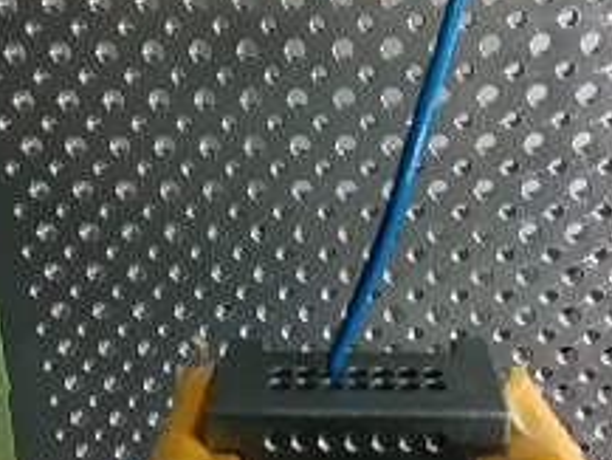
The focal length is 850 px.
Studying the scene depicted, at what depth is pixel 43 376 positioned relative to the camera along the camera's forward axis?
0.43m

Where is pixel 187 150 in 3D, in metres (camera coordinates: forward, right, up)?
(0.378, -0.052, 0.034)

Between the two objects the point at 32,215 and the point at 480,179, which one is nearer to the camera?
the point at 480,179

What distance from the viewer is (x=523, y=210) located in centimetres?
36.7

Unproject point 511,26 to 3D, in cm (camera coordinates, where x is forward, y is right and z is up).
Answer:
(34.3, 8.3, 8.1)

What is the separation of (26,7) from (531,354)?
10.56 inches

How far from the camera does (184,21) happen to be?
0.36 metres

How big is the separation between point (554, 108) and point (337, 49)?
0.09 m

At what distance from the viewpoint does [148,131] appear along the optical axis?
377 millimetres

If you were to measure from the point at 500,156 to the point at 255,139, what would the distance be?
0.11 m

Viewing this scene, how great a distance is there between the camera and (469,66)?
13.93 inches

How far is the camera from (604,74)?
1.128ft

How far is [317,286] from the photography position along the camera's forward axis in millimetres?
392

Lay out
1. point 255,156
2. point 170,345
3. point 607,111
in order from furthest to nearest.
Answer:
point 170,345
point 255,156
point 607,111

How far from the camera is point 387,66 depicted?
354mm

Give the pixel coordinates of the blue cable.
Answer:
(415,153)

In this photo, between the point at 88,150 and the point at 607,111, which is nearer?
the point at 607,111

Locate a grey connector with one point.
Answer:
(356, 385)
